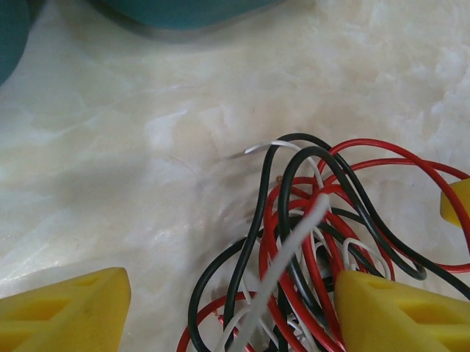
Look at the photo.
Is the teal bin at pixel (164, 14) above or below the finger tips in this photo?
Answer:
above
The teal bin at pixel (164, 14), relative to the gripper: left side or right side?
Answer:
left
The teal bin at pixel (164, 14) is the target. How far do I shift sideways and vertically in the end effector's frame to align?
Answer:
27 mm left, 80 mm up
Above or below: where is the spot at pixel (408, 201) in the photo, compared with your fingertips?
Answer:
above
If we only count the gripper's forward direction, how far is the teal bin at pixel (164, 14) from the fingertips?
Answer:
about 59 mm
